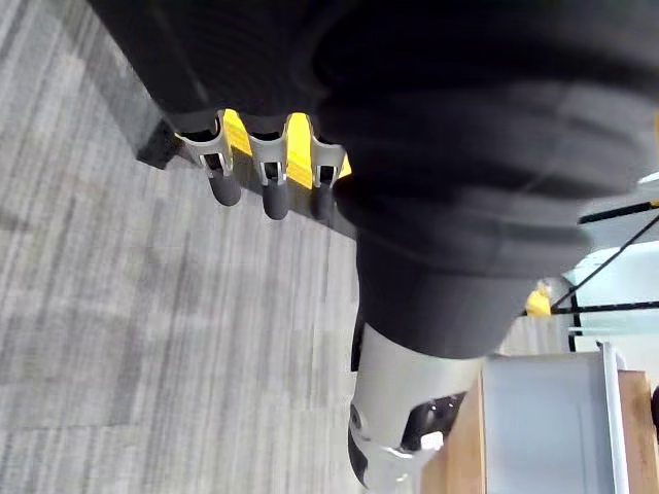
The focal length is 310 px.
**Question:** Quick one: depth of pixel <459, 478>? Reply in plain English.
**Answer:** Seen from the camera, pixel <459, 478> lies at a depth of 96.2 centimeters.

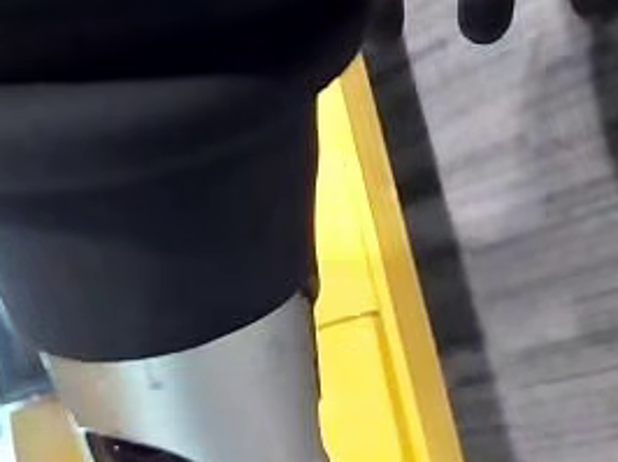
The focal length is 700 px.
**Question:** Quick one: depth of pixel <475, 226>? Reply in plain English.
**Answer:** Seen from the camera, pixel <475, 226> lies at a depth of 68.2 centimeters.

